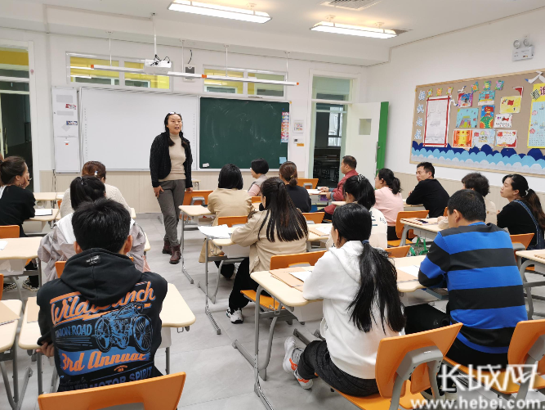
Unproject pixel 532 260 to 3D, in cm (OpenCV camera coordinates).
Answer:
(187, 40, 296)

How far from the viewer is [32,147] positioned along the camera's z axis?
22.1ft

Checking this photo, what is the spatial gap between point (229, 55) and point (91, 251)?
6.94 metres

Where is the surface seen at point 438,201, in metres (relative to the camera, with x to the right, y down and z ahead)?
(1.96, -0.04, 4.88)

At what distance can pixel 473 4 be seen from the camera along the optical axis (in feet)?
17.3

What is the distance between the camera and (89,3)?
18.8 feet

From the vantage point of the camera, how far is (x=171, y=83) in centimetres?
732

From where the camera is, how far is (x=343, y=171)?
5717 millimetres

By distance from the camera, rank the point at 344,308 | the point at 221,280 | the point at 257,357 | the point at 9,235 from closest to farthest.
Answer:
the point at 344,308 < the point at 257,357 < the point at 9,235 < the point at 221,280

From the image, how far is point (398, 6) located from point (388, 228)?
304 centimetres

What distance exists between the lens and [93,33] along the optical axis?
647 centimetres

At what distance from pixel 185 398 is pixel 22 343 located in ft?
3.55

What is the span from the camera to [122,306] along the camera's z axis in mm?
1292

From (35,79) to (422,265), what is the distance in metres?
6.67

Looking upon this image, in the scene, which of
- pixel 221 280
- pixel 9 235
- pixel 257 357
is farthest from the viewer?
pixel 221 280

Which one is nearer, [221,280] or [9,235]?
[9,235]

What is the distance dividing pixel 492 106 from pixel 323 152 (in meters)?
3.78

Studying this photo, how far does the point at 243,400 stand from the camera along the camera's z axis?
2373mm

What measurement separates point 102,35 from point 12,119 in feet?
6.67

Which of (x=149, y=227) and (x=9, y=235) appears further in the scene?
(x=149, y=227)

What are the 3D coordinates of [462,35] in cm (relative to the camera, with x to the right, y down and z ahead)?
(300, -266, 646)

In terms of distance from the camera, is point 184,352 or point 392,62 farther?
point 392,62

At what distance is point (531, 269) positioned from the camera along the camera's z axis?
132 inches
